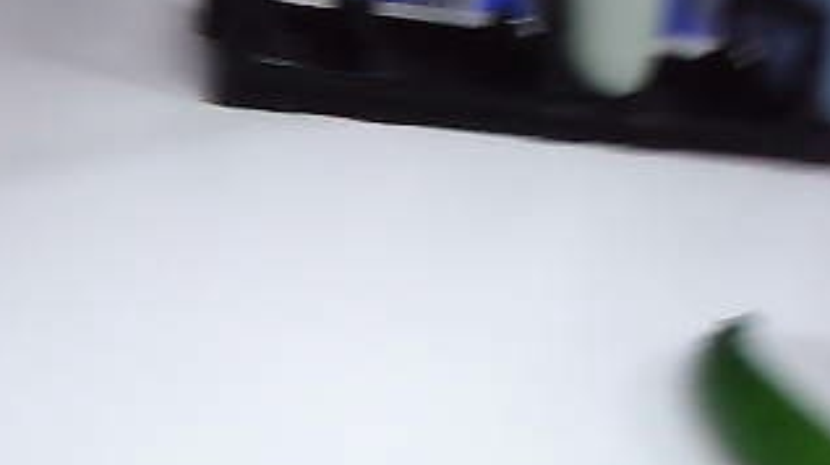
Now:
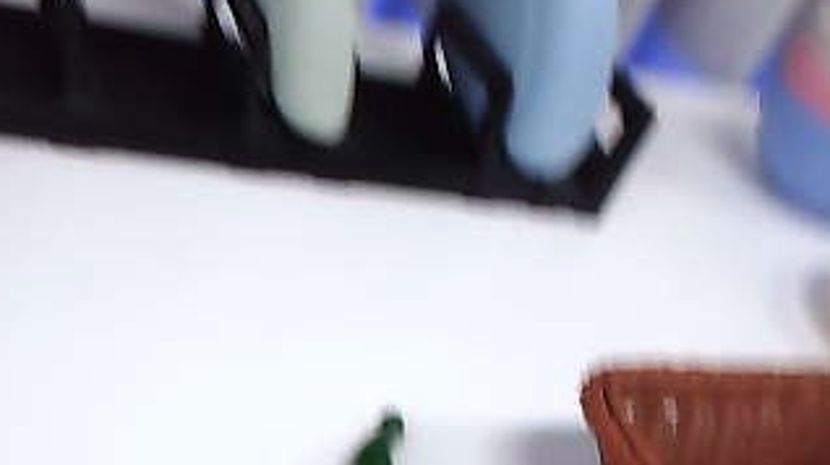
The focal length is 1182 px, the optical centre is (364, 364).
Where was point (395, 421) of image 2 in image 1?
[744, 323]
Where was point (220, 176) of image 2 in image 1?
[519, 142]
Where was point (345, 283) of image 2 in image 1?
[664, 223]
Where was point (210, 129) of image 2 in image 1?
[506, 96]
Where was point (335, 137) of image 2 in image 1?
[638, 86]
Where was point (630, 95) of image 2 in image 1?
out of view
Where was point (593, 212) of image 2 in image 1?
out of view
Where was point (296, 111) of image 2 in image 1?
[594, 66]
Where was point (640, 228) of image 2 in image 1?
out of view
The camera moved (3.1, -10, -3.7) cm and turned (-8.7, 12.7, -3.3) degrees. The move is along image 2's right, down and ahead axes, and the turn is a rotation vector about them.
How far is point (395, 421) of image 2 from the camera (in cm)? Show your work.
Match in image 1: (744, 323)
Lens distortion: small
Without the rotation = (744, 323) rotated by (8.7, -12.7, 3.3) degrees = (480, 160)
Parallax in y = 160 - 421 = -261 px
Pixels from centre = 160 - 364 = -204 px
Depth = (focal length * move down - pixels from centre * move ahead) / parallax = (1182 * (-10) - (-204) * (-3.7)) / (-261) = (-11820 - 754.8) / (-261) = -12574.8 / (-261) = 48.2 cm
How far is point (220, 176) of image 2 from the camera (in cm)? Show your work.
Match in image 1: (519, 142)
Lens distortion: small
Without the rotation = (519, 142) rotated by (8.7, -12.7, 3.3) degrees = (275, -47)
Parallax in y = -47 - 176 = -223 px
Pixels from centre = -47 - 364 = -411 px
Depth = (focal length * move down - pixels from centre * move ahead) / parallax = (1182 * (-10) - (-411) * (-3.7)) / (-223) = (-11820 - 1520.7) / (-223) = -13340.7 / (-223) = 59.8 cm
